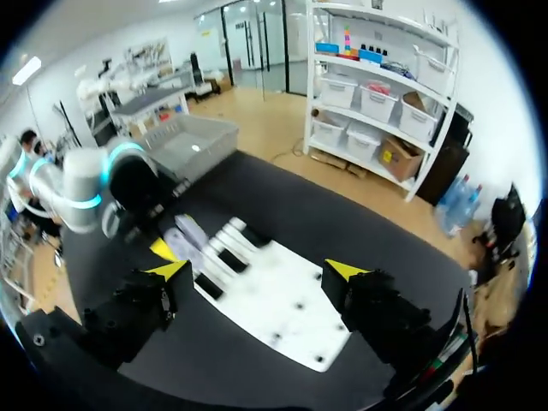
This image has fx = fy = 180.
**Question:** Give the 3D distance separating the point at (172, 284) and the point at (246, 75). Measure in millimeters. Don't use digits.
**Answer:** Four thousand two hundred sixty-seven millimetres.

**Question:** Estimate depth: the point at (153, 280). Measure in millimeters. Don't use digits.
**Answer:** Sixty-eight millimetres.

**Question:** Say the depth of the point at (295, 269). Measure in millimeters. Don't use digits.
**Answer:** Two hundred eighty-seven millimetres.

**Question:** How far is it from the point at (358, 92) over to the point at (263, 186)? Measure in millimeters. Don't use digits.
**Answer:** One thousand three hundred sixteen millimetres.

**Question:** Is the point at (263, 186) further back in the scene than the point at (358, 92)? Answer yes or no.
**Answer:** No.

